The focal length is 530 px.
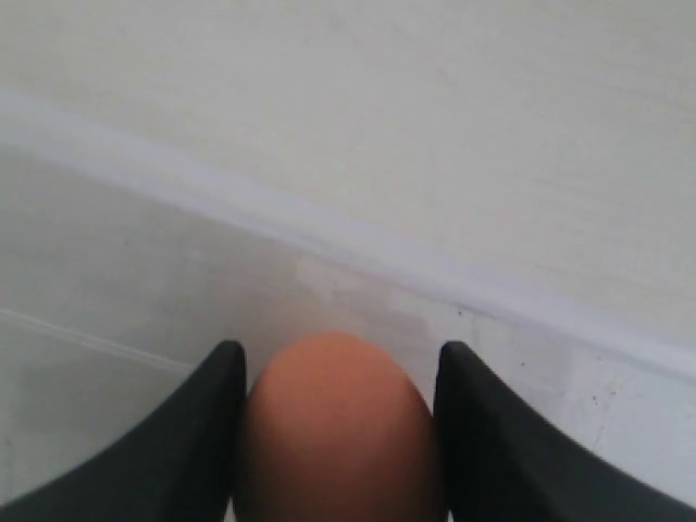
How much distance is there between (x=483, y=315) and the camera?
0.141 meters

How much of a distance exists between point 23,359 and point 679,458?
17.6 centimetres

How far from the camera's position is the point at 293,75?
5.26 inches

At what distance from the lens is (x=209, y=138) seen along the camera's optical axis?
0.132 meters

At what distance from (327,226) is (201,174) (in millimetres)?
34

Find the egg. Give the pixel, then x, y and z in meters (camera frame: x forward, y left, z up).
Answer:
(337,429), at (0.091, 0.001, -0.032)

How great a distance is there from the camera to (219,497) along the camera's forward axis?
0.316ft

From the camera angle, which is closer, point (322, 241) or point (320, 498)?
point (320, 498)

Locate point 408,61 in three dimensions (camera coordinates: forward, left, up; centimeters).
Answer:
(13.8, -1.6, 4.6)

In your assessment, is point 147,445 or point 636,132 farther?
point 636,132

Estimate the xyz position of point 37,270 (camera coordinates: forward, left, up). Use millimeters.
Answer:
(128, 73, -7)

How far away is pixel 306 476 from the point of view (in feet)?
0.290

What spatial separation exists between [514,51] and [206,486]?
0.124m

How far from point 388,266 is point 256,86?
56mm

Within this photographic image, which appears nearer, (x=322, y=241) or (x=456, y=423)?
(x=456, y=423)

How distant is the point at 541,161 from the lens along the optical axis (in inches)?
5.64

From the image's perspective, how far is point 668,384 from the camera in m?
0.151

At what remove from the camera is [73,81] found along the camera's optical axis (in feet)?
0.419
